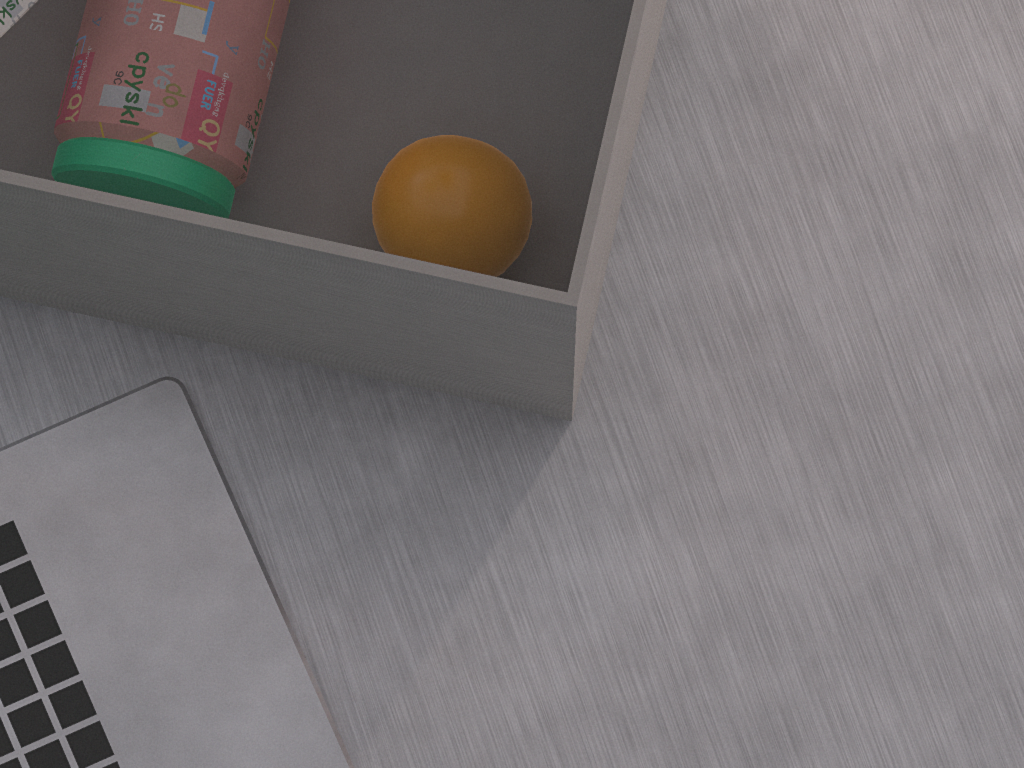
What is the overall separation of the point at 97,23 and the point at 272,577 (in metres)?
0.249

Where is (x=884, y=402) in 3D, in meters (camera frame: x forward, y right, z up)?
(1.774, 0.162, -0.008)

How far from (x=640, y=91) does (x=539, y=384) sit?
0.438 feet

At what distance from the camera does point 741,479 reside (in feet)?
5.799

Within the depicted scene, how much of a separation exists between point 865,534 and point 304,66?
323mm

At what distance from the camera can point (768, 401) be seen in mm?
1775

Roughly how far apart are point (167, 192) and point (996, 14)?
38.1 centimetres

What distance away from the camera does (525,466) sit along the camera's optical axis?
176.9cm

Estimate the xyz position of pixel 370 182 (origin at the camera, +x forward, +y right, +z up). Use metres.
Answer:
(1.793, -0.062, 0.089)

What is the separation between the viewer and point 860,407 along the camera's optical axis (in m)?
1.774

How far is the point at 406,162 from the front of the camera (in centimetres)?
173.4

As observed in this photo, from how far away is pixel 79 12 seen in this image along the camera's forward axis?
1.810m

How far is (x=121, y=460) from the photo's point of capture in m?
1.759

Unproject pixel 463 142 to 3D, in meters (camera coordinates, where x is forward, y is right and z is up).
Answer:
(1.737, -0.021, 0.103)

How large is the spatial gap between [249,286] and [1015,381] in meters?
0.351

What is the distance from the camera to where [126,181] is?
172.2 centimetres

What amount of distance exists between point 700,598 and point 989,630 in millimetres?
125

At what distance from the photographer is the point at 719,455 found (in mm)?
1770
